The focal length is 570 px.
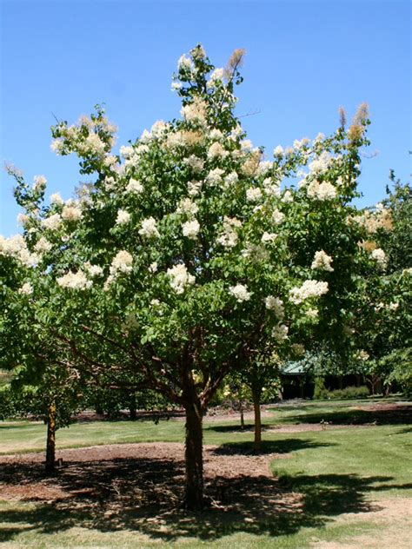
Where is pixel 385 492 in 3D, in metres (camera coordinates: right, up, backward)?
(3.73, -4.55, -11.95)

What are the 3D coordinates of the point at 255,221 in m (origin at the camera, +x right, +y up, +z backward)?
(0.71, 0.75, -8.20)

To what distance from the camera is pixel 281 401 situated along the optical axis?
172 feet

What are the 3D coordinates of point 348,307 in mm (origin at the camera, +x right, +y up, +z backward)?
(2320, -529, -9320)

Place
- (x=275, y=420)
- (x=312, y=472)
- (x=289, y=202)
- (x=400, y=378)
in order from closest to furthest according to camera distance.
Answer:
(x=289, y=202)
(x=312, y=472)
(x=400, y=378)
(x=275, y=420)

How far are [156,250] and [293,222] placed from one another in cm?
218

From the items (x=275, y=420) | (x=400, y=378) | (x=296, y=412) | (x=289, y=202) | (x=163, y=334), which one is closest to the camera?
(x=163, y=334)

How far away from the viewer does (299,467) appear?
16.0m

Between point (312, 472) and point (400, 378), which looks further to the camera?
point (400, 378)

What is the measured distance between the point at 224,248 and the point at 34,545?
5.48 meters

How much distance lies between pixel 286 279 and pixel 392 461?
1019 cm

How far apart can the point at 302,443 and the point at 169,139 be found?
15.1m

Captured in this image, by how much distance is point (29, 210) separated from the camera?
13.0m

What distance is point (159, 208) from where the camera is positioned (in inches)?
386

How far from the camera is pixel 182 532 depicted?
9.38 m

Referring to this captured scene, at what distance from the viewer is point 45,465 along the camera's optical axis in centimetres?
1730

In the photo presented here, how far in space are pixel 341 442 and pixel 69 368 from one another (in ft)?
41.5

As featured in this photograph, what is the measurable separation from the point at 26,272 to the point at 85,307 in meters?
1.30

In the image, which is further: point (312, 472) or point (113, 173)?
point (312, 472)

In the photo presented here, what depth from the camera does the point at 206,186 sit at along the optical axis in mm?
9641

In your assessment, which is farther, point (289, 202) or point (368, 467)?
point (368, 467)

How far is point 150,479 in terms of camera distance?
50.7 feet

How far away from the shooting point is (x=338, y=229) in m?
8.84
